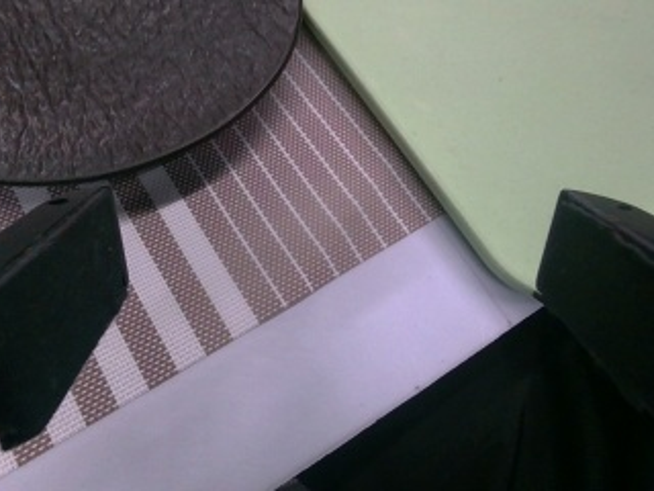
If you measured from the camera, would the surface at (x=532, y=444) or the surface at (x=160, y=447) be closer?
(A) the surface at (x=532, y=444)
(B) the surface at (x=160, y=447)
(B) the surface at (x=160, y=447)

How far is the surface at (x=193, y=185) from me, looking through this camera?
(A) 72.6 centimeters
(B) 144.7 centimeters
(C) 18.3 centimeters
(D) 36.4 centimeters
(C) 18.3 centimeters

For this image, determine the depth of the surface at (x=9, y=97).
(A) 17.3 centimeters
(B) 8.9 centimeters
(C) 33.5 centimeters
(A) 17.3 centimeters

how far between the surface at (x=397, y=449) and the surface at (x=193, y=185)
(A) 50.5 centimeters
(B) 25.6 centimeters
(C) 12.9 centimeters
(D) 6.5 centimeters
(C) 12.9 centimeters

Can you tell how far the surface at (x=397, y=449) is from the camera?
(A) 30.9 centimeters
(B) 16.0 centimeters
(B) 16.0 centimeters

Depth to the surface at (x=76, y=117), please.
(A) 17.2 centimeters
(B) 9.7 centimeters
(A) 17.2 centimeters

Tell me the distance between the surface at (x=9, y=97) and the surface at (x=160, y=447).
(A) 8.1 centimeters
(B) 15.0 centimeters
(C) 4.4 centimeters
(B) 15.0 centimeters

